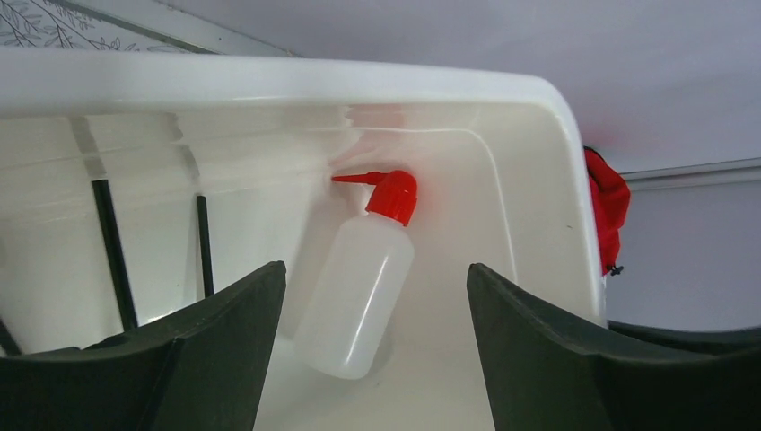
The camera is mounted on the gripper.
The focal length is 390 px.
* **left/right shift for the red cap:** Right 0.4 in
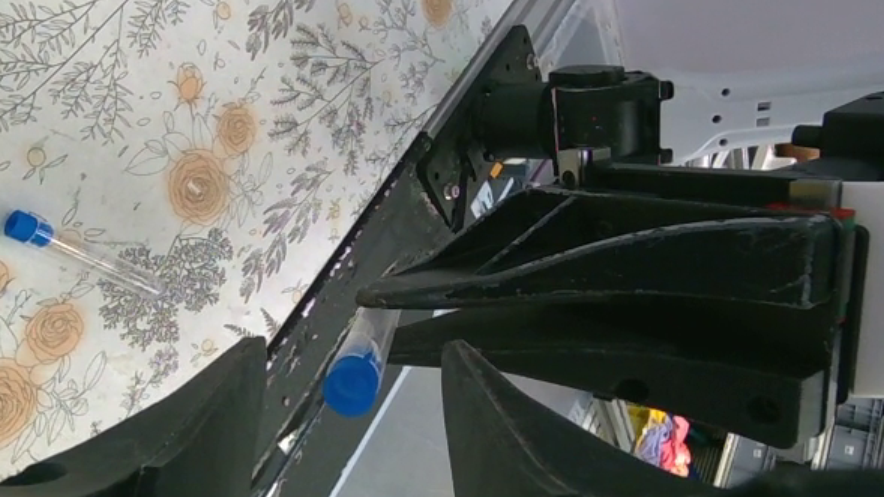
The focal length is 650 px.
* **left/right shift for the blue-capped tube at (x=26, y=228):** Left 5.7 in
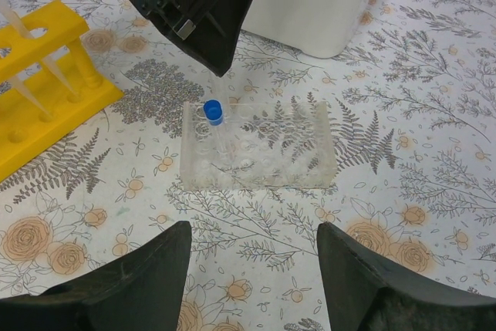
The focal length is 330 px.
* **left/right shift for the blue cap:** Left 1.2 in
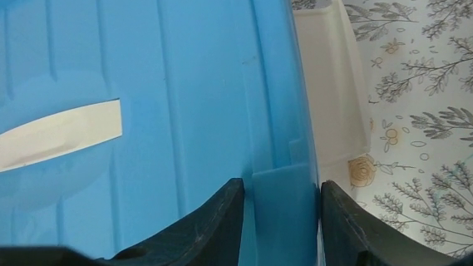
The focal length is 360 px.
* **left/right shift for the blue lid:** Left 2.9 in
